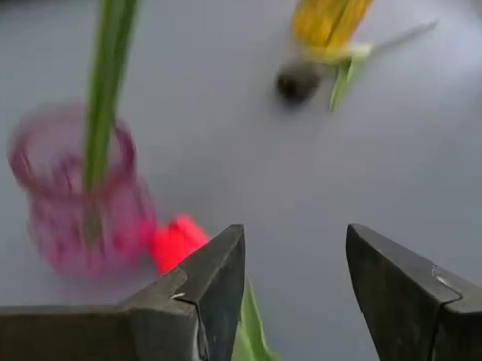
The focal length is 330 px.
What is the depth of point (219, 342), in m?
0.07
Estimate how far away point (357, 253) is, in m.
0.10
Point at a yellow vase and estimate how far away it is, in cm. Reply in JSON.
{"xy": [326, 20], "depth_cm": 31.4}
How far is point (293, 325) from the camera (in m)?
0.23
